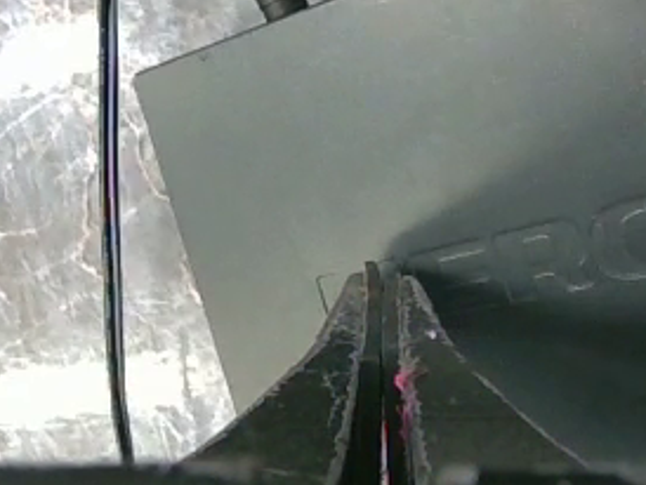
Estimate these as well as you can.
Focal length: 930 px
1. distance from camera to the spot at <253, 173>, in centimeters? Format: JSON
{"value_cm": 16.0}
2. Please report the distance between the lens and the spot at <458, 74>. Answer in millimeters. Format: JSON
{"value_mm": 139}
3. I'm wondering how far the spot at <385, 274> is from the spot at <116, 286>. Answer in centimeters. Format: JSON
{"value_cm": 8.4}
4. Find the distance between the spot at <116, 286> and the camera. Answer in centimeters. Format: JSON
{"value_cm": 21.4}
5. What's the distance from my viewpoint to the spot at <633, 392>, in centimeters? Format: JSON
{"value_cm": 14.1}
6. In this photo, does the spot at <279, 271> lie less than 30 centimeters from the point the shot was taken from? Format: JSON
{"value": true}
